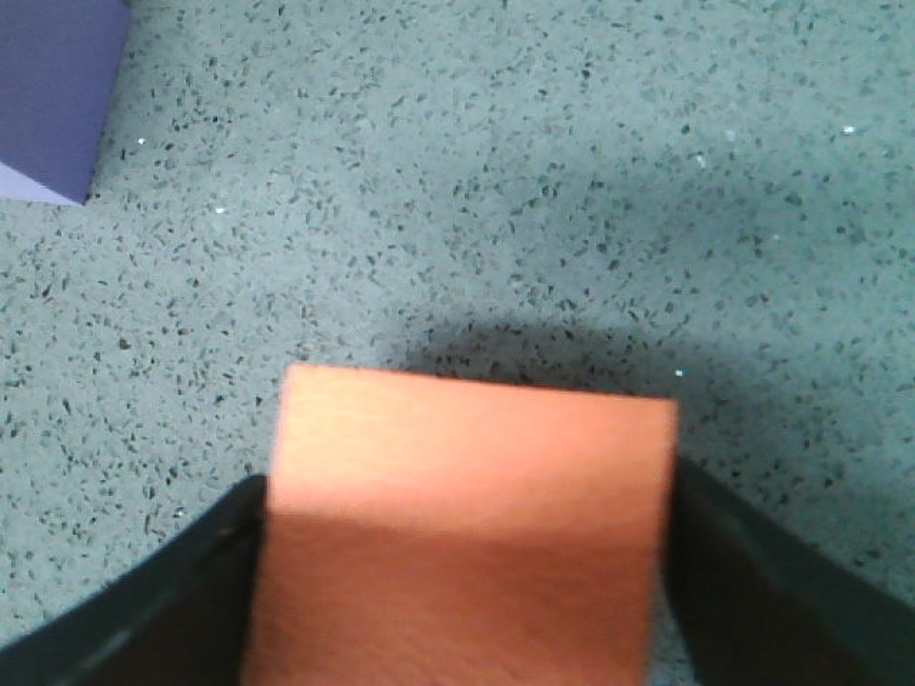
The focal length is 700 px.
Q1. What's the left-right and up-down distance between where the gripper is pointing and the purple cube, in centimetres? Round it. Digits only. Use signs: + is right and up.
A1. -10, 7

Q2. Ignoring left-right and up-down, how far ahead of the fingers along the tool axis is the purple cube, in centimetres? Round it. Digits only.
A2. 9

